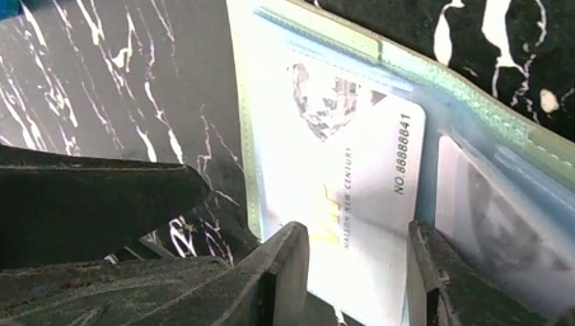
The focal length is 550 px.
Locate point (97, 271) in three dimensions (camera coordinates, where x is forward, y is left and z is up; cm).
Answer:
(15.4, 4.9, -2.8)

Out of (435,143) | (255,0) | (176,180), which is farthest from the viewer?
(176,180)

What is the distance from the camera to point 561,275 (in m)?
0.11

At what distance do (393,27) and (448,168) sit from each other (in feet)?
0.12

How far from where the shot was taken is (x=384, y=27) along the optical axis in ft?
0.43

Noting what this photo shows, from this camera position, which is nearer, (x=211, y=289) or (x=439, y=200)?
(x=211, y=289)

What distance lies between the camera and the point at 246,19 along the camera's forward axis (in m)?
0.17

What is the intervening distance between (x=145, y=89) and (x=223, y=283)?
17.9 centimetres

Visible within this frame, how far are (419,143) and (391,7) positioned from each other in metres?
0.03

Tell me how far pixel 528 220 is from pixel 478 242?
1.7 cm

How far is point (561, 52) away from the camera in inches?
3.84

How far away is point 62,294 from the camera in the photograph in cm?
14.5

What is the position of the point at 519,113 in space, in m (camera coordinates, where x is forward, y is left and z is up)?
(0.111, -0.049, 0.011)

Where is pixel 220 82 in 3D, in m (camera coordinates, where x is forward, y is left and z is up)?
(0.206, 0.023, 0.029)

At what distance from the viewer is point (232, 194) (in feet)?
0.80

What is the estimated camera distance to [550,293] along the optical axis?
0.377 feet

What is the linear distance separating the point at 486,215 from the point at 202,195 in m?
0.11

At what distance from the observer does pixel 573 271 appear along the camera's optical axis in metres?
0.11

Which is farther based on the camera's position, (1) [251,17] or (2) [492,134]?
(1) [251,17]

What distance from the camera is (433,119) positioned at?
12.8 centimetres

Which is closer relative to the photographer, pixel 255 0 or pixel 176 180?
pixel 255 0

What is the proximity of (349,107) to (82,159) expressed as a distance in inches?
3.54

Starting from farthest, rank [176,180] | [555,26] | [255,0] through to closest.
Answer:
[176,180]
[255,0]
[555,26]
